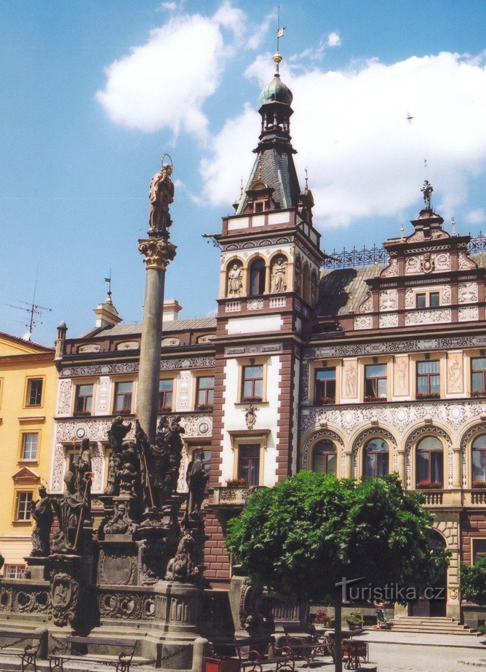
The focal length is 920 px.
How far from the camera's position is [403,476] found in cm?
4078

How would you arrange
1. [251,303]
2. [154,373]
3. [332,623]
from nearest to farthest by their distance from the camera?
[154,373], [332,623], [251,303]

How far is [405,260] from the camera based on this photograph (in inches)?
1713

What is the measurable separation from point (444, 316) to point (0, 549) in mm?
26062

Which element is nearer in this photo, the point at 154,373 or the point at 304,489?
the point at 304,489

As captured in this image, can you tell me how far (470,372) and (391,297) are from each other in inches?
211

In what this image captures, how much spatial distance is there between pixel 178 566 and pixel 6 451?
1206 inches

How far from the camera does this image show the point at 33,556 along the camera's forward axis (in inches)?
1064

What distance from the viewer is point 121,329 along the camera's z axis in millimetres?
54594

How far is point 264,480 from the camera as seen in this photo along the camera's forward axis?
42125 mm

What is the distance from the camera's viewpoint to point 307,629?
93.4 feet

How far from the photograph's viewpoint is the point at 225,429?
43.8 m

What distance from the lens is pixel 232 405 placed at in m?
44.0

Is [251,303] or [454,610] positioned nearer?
[454,610]

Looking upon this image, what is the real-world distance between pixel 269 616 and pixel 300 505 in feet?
15.9

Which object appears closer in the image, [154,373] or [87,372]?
[154,373]

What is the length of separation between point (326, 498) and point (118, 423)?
799 centimetres

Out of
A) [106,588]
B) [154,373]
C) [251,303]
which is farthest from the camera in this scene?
[251,303]

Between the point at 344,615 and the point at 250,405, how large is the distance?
409 inches

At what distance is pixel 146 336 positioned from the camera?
30.0 meters

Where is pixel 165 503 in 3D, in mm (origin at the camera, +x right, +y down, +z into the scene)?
(-2269, 4891, 26984)

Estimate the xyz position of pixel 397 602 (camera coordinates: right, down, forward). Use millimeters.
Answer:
(3819, 6591, 22828)

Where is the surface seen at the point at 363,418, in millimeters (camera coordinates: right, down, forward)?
(5512, 3773, 42125)
